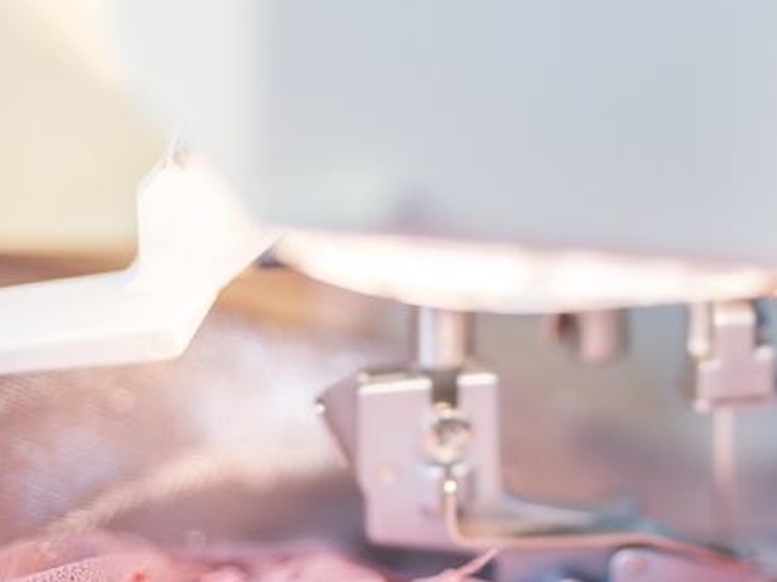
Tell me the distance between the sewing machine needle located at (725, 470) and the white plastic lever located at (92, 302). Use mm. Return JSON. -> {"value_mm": 66}
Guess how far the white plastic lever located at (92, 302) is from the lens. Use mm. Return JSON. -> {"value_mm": 192}
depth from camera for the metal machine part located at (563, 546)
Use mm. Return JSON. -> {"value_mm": 202}
